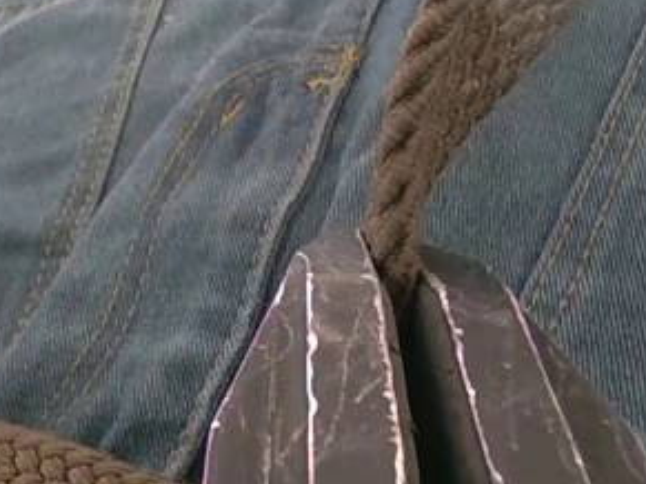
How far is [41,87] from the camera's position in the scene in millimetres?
291

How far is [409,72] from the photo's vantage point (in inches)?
3.25

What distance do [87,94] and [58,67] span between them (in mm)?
25

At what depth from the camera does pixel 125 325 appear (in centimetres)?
20.8

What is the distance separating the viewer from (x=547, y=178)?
19.2 cm

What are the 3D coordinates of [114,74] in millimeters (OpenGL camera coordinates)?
(-68, 54, -279)

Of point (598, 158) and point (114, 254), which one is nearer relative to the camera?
point (598, 158)

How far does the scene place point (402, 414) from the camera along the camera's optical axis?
6.6cm

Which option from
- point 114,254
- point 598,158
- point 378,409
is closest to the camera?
point 378,409

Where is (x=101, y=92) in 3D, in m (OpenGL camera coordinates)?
(-0.071, 0.048, -0.276)

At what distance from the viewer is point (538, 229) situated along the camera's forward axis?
0.186m

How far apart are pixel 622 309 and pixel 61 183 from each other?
0.535 feet

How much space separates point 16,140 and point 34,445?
0.465 feet

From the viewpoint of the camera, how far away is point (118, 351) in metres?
0.202

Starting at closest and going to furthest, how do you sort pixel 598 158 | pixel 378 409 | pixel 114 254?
pixel 378 409, pixel 598 158, pixel 114 254

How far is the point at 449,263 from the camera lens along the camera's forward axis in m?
0.088

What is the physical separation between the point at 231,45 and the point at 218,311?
0.095m

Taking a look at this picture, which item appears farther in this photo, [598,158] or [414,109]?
[598,158]

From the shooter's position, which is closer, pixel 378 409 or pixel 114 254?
pixel 378 409

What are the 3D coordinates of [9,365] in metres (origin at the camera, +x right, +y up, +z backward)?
(-0.075, -0.029, -0.211)

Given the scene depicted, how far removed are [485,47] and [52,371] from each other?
0.152m

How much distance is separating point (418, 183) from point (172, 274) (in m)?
0.132

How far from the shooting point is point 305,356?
2.77 inches
